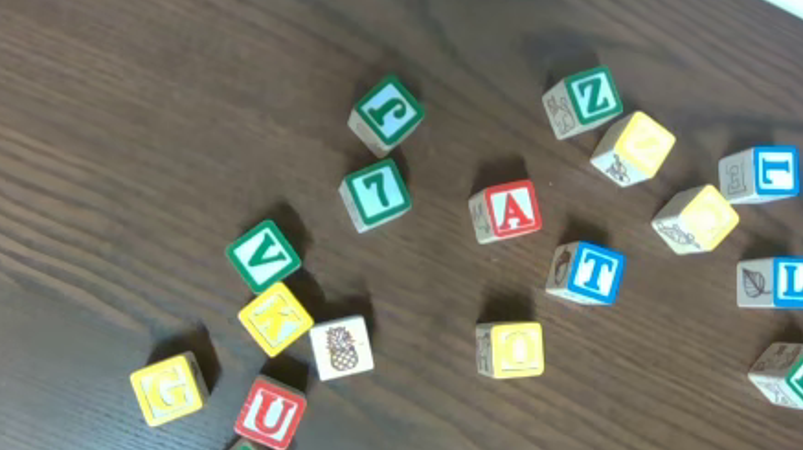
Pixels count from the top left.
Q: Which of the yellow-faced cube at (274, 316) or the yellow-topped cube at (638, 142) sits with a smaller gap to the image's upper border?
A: the yellow-topped cube
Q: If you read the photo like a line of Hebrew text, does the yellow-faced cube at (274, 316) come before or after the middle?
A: after
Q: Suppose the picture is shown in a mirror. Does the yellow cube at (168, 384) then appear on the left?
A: no
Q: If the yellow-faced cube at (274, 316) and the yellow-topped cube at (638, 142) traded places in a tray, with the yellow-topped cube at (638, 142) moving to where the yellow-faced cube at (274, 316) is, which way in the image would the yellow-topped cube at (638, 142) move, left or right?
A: left
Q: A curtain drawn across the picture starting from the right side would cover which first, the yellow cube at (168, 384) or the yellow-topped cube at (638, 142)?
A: the yellow-topped cube
